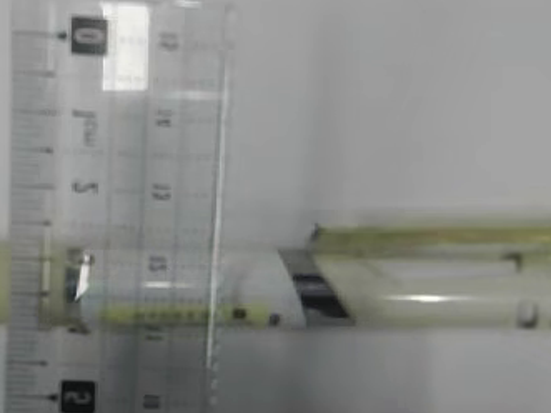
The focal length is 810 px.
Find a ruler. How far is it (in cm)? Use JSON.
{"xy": [117, 82], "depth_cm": 11.2}
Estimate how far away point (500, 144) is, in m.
0.123
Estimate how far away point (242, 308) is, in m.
0.120
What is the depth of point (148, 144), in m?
0.115
